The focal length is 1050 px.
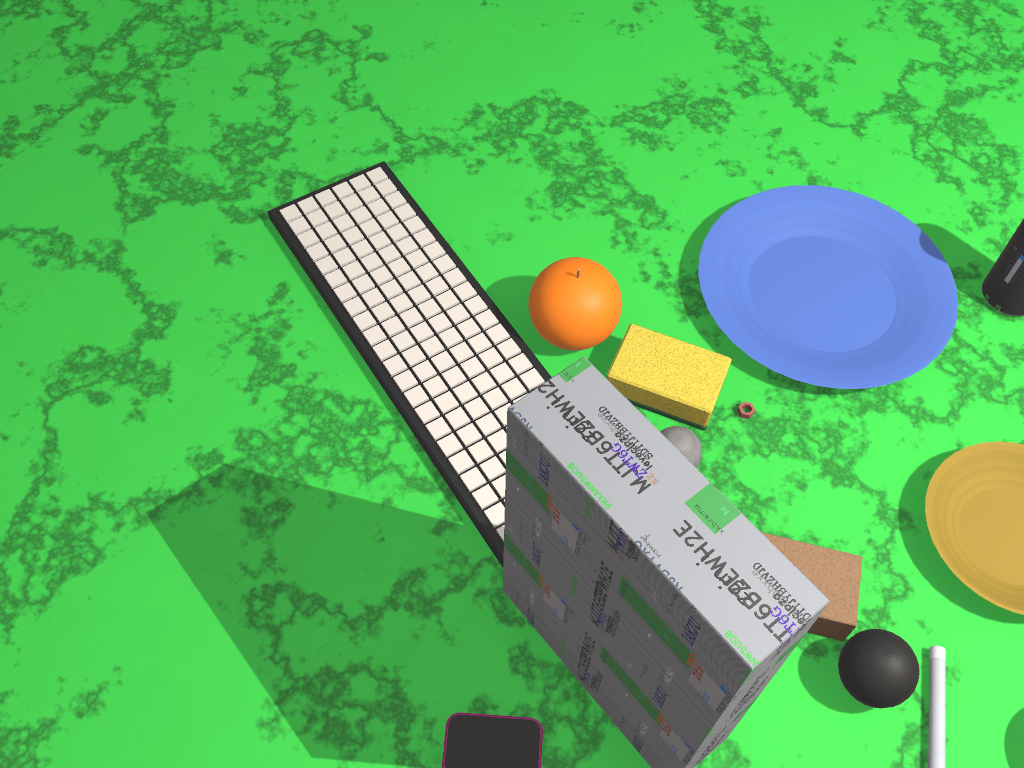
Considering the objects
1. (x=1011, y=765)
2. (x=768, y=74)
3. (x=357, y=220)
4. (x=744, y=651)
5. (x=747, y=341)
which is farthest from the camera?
(x=768, y=74)

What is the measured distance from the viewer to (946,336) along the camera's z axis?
3.099 ft

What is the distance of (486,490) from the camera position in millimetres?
858

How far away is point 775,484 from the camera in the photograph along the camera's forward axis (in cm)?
88.5

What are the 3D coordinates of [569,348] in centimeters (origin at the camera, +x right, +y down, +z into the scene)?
(5.1, -3.1, 92.6)

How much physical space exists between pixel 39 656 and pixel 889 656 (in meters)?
0.632

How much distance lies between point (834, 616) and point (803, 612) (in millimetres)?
278

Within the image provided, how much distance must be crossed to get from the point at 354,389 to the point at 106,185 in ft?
1.183

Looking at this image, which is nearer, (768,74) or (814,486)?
(814,486)

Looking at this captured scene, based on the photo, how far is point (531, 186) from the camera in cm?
106.3

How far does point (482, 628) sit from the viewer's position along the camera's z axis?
81.3 cm

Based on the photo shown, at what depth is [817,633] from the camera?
811 millimetres

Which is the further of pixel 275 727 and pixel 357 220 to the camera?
pixel 357 220

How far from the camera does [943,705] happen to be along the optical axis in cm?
77.6

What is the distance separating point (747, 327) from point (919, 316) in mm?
163

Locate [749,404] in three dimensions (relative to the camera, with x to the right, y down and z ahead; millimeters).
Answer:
(209, 18, 919)

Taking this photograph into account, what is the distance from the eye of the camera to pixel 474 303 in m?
0.961
